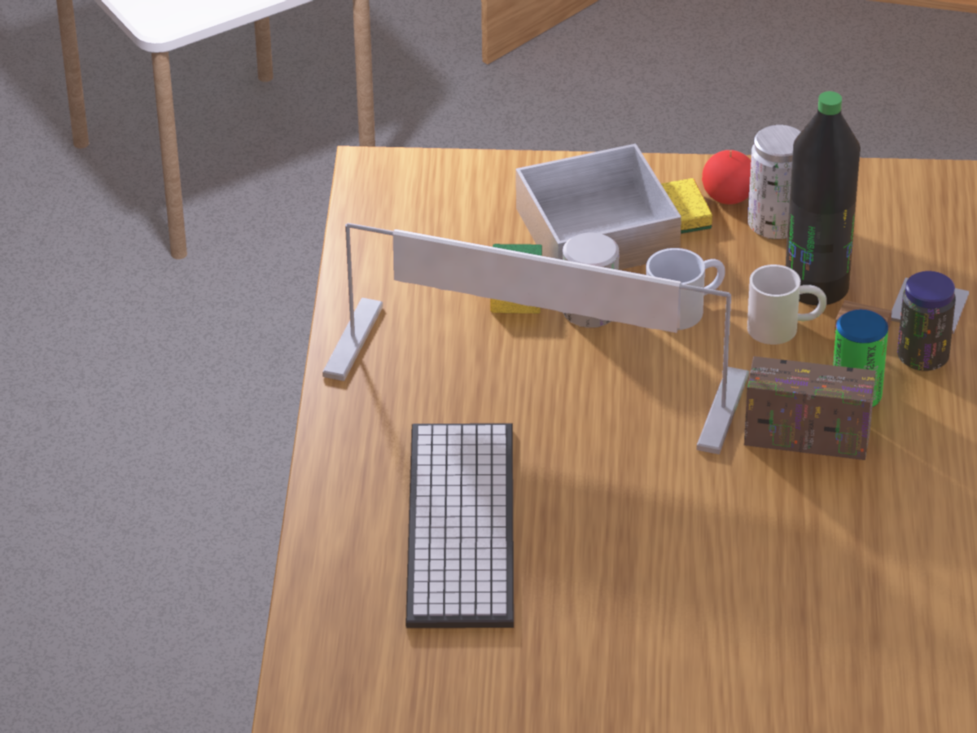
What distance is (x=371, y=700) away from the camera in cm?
369.7

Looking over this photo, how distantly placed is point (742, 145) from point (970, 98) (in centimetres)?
44.7

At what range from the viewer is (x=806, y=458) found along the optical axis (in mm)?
4008

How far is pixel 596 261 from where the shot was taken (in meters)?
4.139

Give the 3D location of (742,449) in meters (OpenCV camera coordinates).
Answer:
(0.323, 0.106, 4.021)

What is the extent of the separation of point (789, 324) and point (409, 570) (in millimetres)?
663

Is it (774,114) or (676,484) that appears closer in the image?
(676,484)

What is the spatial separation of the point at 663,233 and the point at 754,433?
396mm

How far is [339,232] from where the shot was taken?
14.339 feet

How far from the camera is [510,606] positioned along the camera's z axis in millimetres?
3792

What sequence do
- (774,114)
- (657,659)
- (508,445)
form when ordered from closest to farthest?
(657,659) → (508,445) → (774,114)

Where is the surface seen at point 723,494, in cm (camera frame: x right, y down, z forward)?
(29.5, 16.1, 395.8)

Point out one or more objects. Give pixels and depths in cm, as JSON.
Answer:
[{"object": "mug", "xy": [777, 304], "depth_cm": 413.3}, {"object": "keyboard", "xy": [461, 527], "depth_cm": 389.8}]

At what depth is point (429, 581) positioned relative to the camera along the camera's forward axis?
3826 millimetres

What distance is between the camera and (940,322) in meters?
4.075

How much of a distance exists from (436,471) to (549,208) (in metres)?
0.576

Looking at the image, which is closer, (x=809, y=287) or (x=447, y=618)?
(x=447, y=618)

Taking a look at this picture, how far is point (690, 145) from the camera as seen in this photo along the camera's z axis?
5.671 metres
